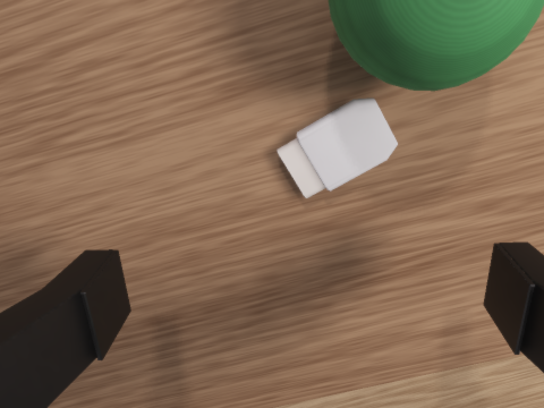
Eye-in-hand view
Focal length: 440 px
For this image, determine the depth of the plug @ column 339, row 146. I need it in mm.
151 mm.
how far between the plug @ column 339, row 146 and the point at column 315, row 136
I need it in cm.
0.9 cm.
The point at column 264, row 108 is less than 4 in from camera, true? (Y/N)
N.
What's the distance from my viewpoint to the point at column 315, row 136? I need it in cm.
15.1 cm.
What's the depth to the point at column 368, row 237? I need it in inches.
6.7 in.
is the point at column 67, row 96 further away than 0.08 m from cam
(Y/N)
Y.
